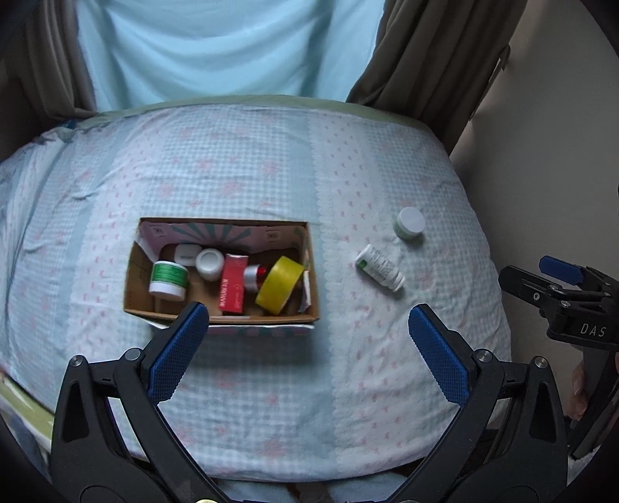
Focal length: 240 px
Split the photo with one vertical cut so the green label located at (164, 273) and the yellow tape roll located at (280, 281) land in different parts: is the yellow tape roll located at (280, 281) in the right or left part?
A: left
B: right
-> B
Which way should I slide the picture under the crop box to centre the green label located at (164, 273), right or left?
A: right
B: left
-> A
